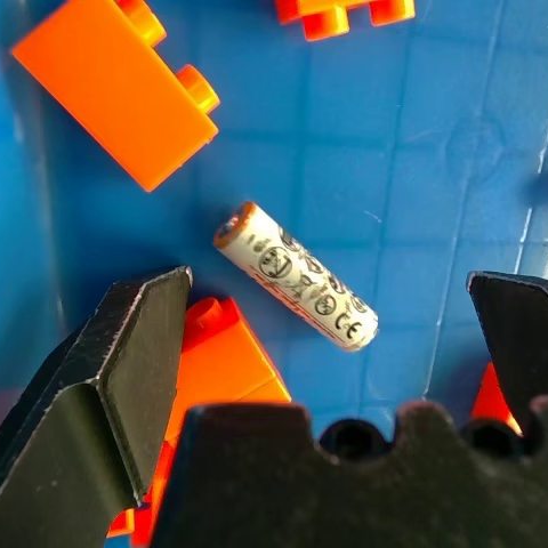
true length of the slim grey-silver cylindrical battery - 49 millimetres
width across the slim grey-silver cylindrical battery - 13 millimetres
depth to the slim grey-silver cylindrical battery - 109 millimetres
